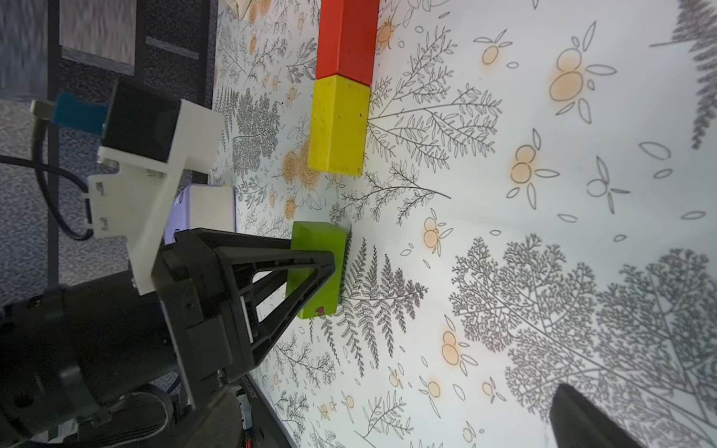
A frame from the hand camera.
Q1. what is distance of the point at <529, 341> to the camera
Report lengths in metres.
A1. 0.138

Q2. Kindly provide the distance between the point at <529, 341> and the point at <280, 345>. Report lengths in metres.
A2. 0.265

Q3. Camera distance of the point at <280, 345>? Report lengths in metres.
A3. 0.342

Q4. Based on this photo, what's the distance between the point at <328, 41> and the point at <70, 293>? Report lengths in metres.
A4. 0.192

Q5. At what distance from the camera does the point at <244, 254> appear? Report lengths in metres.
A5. 0.181

